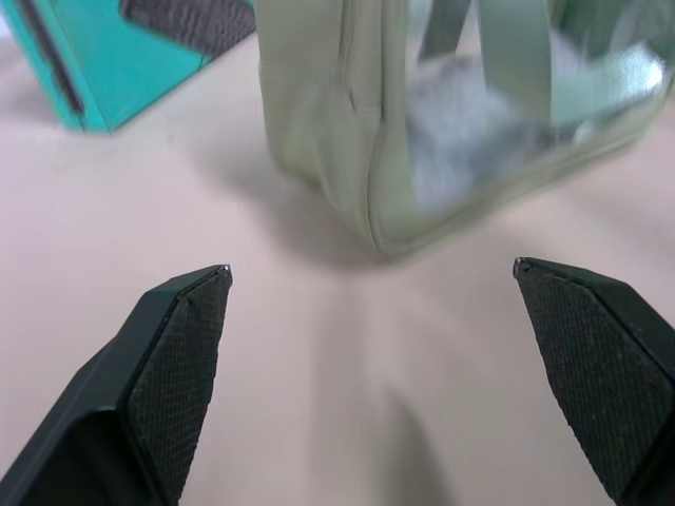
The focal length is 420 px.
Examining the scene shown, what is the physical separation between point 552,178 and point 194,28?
1.085ft

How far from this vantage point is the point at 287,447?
0.13m

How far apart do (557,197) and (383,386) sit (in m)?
0.16

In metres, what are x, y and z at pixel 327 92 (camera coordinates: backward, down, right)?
(-0.169, -0.065, -0.004)

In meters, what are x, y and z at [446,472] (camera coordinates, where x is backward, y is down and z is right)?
(-0.125, 0.067, 0.033)

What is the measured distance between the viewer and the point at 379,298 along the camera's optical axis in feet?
0.59

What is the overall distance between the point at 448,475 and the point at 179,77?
37.2cm

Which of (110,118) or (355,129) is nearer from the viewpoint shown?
(355,129)

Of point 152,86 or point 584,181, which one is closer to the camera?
point 584,181

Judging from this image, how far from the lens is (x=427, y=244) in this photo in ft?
0.67

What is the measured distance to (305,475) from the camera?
0.12 m

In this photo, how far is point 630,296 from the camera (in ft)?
0.24

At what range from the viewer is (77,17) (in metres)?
0.27

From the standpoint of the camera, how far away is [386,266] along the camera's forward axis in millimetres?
196

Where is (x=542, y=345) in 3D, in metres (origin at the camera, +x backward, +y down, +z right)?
(-0.091, 0.021, 0.045)

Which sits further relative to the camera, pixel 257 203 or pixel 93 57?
pixel 93 57

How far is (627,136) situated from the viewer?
10.34 inches

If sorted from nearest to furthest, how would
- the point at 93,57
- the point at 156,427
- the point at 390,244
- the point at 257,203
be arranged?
the point at 156,427
the point at 390,244
the point at 257,203
the point at 93,57

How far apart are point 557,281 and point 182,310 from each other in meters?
0.07

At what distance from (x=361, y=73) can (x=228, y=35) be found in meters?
0.34

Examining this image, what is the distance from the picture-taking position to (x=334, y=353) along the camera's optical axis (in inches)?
6.29

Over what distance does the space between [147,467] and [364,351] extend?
0.11 metres

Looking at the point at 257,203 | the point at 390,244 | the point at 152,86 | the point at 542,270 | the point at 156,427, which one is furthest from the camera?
the point at 152,86
